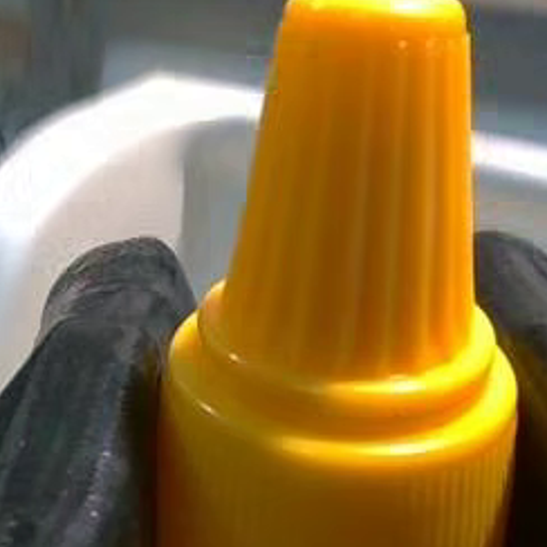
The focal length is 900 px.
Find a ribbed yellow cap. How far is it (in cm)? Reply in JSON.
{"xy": [341, 375], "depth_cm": 6.3}
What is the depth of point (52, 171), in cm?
16.5
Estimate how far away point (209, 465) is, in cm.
6.7
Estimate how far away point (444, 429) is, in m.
0.064
